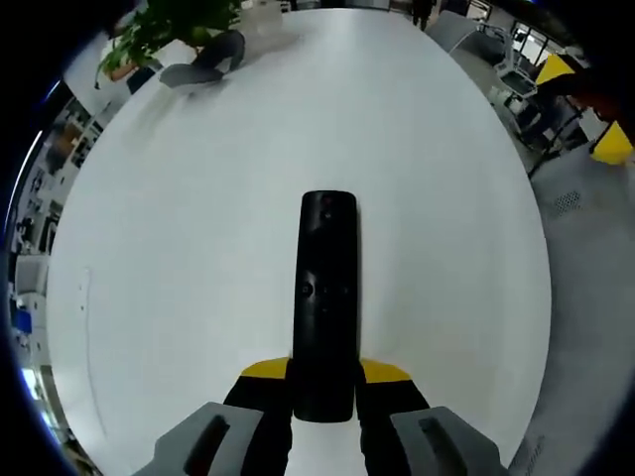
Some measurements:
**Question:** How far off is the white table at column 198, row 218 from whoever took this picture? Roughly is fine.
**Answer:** 6 in

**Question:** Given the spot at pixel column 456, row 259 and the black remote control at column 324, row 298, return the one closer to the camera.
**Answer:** the black remote control at column 324, row 298

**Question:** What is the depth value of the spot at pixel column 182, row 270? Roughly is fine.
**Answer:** 6 in

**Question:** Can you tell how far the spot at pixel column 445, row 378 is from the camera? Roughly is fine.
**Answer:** 5 in

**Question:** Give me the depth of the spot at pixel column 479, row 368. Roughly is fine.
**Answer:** 4 in

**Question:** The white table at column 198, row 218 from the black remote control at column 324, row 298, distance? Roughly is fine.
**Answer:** 5 in

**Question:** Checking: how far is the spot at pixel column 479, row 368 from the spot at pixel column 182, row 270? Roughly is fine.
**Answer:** 10 in

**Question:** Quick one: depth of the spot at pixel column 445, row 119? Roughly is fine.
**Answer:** 7 in

